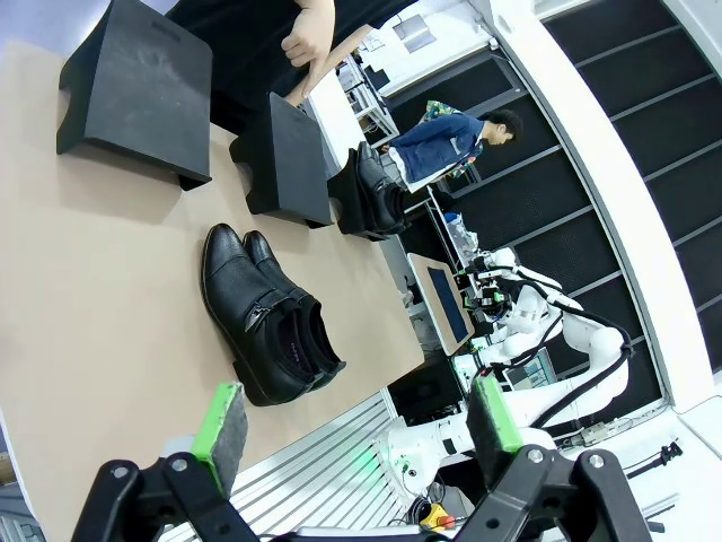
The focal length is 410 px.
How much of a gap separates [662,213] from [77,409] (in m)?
5.027

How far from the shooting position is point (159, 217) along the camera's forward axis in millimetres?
506

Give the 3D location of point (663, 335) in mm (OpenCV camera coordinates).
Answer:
(3374, 651, 3635)

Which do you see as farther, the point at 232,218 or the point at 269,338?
the point at 232,218

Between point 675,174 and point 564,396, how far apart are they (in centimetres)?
431.0

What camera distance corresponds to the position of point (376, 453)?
40.57 inches

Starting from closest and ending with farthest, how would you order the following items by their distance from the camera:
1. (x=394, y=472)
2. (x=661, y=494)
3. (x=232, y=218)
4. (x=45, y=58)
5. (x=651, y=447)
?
1. (x=45, y=58)
2. (x=232, y=218)
3. (x=394, y=472)
4. (x=661, y=494)
5. (x=651, y=447)

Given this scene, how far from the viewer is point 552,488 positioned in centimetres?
9.2

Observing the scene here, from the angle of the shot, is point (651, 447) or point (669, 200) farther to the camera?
point (669, 200)

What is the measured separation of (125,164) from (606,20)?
568.6 cm

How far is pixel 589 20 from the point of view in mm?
3884

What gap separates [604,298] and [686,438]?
196.3 centimetres

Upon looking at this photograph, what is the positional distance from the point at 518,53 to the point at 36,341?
217.06 inches

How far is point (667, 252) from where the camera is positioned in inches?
143.57

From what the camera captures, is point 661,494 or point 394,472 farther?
point 661,494

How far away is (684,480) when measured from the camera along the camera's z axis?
2313 millimetres

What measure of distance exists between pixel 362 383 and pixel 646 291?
4.317m

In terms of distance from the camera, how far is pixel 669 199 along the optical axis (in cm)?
361.3

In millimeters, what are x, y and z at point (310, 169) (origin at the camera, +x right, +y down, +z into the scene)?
(-104, -225, 835)

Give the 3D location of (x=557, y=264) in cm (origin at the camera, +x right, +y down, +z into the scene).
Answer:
(238.7, -15.1, 455.7)

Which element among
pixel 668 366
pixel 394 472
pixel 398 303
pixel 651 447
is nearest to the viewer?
pixel 394 472

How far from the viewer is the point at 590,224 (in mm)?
4345

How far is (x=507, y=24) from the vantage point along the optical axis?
4.349 m
